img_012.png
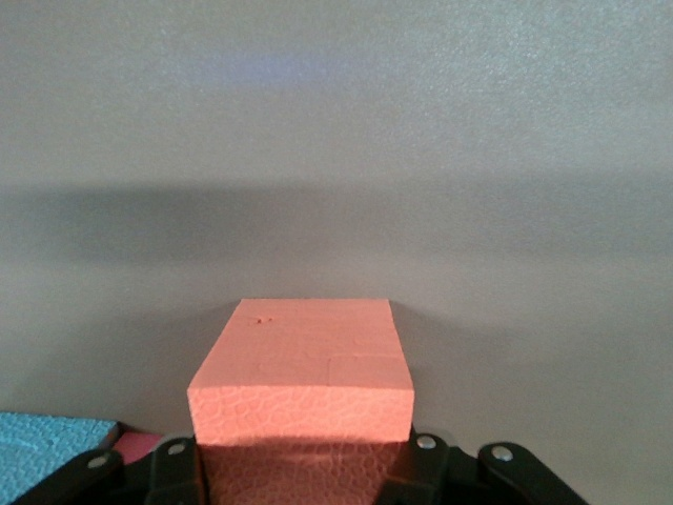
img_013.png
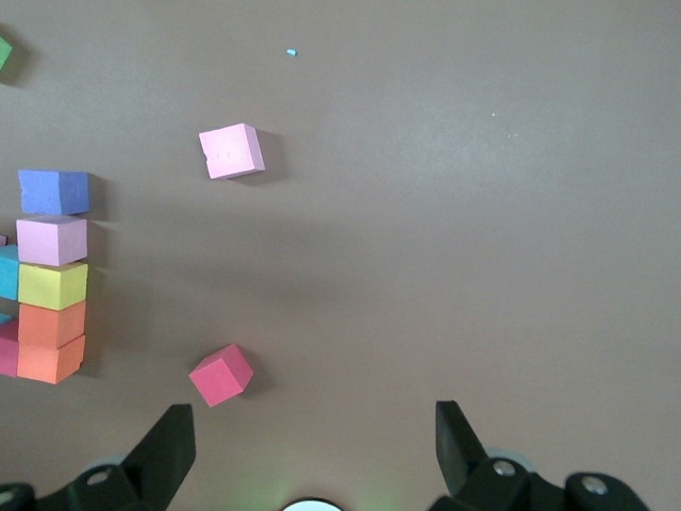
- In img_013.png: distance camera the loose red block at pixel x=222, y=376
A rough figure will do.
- 60 centimeters
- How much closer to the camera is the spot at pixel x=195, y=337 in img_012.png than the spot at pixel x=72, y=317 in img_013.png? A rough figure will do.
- 46 centimeters
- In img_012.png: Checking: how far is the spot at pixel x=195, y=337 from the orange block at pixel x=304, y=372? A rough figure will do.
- 8 centimeters
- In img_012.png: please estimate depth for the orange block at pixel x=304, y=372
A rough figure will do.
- 11 centimeters
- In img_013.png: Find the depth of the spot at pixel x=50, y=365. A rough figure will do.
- 61 centimeters
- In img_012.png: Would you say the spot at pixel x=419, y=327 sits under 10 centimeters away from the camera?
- No
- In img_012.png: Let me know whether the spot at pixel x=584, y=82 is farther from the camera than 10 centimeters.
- Yes
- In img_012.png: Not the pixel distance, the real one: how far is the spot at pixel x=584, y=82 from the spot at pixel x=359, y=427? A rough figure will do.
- 13 centimeters
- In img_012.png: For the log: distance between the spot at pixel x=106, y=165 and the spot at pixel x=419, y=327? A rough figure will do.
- 14 centimeters
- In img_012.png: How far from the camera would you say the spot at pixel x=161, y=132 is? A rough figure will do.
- 15 centimeters
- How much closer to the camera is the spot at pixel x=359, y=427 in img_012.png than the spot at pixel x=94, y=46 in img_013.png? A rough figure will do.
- 47 centimeters
